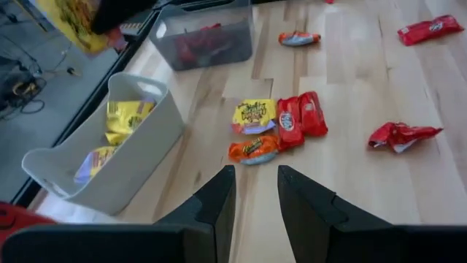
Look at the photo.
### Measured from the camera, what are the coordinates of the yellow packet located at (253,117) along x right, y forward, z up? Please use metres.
[0.027, 0.356, 0.025]

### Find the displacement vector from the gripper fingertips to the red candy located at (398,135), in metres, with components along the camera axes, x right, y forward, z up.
[0.184, 0.170, 0.017]

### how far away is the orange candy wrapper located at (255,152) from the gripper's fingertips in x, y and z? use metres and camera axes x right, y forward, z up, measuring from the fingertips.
[0.017, 0.206, -0.006]

